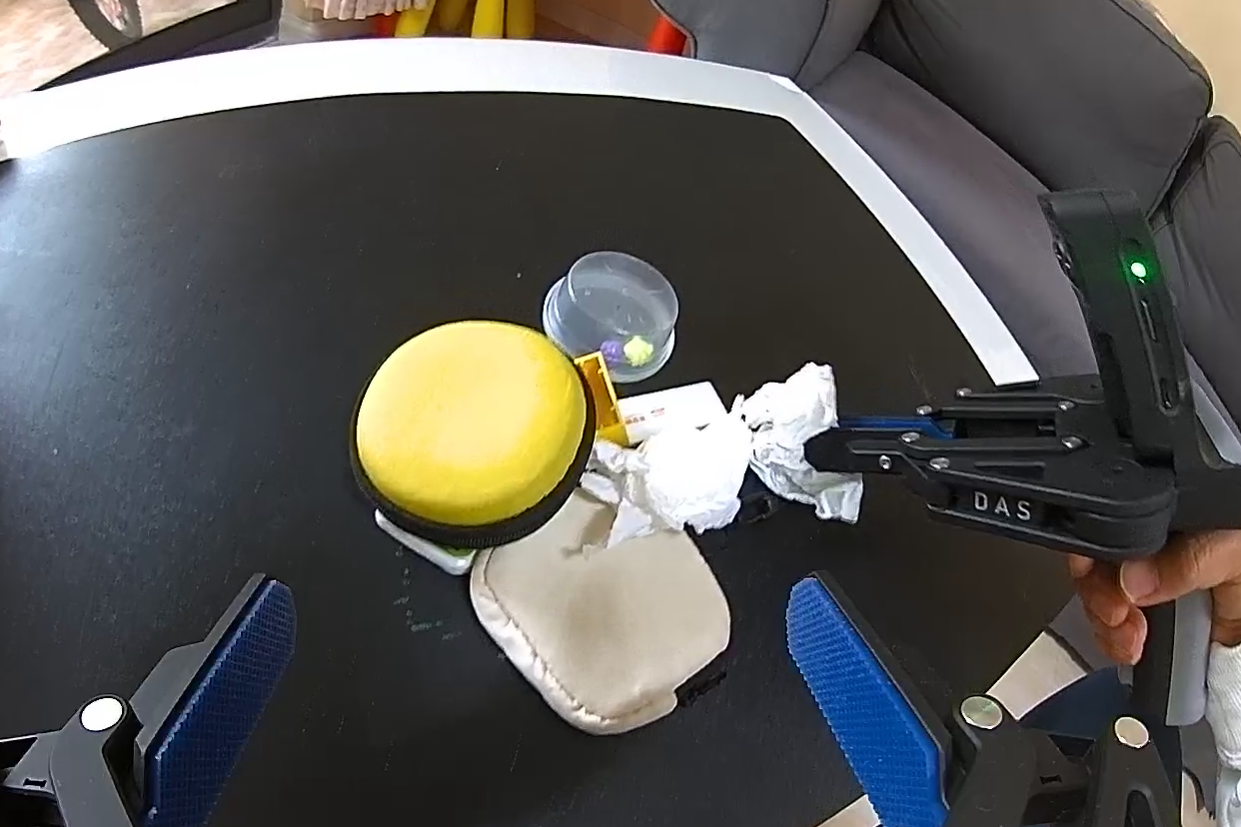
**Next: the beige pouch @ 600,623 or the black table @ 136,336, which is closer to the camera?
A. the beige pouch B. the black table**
A

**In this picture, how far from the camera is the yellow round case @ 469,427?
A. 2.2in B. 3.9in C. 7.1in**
C

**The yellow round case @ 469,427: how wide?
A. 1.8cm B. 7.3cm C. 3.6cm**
B

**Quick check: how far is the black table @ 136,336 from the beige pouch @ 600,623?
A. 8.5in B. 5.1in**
A

